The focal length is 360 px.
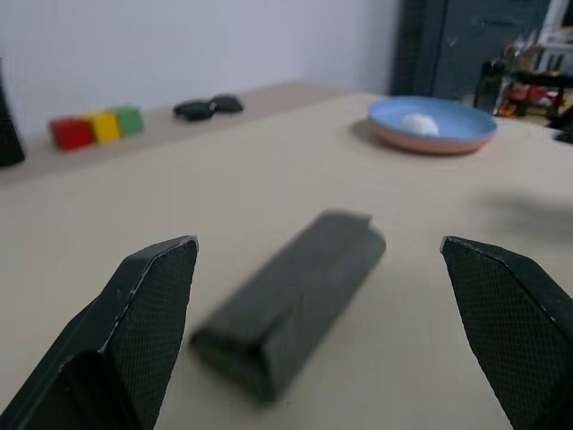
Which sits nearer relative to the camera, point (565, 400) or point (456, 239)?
point (565, 400)

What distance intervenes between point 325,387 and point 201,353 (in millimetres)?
72

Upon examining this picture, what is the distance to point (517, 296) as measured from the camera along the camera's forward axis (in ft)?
0.227

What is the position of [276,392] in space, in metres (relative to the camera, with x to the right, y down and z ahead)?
(-0.005, 0.090, 0.180)

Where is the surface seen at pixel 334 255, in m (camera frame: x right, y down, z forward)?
(0.034, 0.027, 0.249)

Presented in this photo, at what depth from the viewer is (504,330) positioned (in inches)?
2.90

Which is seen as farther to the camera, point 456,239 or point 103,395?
point 456,239

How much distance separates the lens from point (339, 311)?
0.769 feet

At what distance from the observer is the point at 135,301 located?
0.066 meters

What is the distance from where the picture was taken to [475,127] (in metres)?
0.546

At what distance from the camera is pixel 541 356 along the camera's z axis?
6.3cm

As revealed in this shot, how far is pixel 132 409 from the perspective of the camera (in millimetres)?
62

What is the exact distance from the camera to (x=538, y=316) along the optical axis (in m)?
0.064

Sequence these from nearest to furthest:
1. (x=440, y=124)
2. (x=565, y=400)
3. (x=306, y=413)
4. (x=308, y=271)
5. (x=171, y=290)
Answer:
(x=565, y=400) → (x=171, y=290) → (x=306, y=413) → (x=308, y=271) → (x=440, y=124)

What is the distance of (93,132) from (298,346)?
1.587 ft

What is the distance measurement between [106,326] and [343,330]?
185 mm

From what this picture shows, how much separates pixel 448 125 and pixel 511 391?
57.7 cm

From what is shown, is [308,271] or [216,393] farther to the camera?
[308,271]

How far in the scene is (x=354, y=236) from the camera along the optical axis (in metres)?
0.267

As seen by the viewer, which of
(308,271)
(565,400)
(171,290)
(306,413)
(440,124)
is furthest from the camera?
(440,124)

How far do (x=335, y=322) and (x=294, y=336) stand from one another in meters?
0.045

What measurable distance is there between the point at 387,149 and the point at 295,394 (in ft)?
1.313

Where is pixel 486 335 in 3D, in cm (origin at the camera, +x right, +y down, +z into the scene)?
(4.6, 2.7, 8.1)
